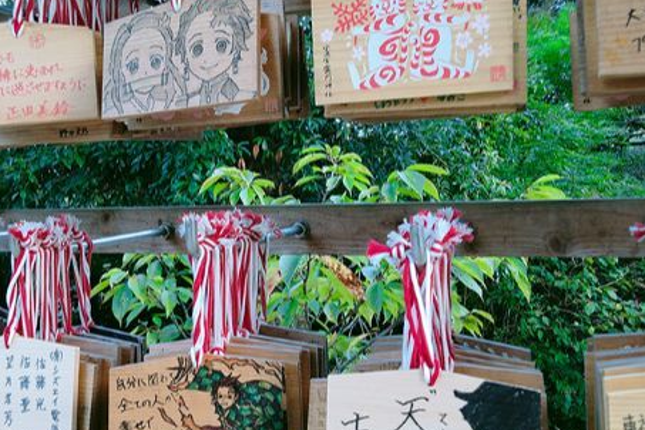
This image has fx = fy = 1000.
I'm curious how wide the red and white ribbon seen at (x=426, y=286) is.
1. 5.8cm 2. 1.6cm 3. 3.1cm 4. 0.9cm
1

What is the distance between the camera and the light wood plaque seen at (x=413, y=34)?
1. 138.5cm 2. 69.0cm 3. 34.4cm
2

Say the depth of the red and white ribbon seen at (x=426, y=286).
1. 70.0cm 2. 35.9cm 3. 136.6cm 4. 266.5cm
1

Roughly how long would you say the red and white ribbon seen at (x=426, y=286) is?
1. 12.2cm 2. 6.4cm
1

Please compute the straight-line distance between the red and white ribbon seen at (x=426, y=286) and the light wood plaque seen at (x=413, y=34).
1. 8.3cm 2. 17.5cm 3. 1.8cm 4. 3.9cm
2

